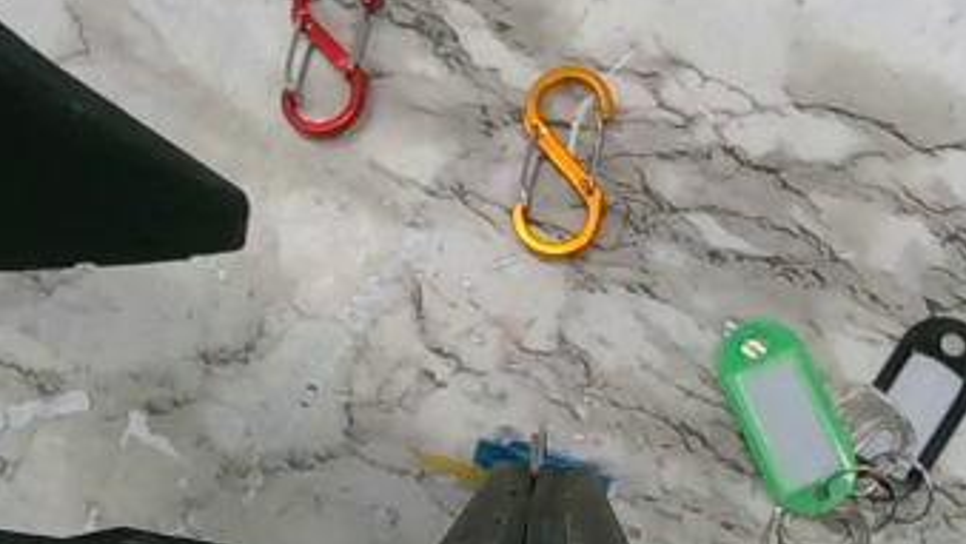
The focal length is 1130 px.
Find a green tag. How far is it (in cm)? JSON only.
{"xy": [782, 417], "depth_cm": 26.7}
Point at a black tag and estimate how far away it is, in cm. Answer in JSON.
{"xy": [927, 388], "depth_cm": 26.9}
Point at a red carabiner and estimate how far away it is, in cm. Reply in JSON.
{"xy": [331, 46], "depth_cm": 29.9}
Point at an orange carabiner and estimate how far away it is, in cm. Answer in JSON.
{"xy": [562, 163], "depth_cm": 28.4}
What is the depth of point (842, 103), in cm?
28.8
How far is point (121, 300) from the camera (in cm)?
29.2
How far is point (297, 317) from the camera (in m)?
0.287
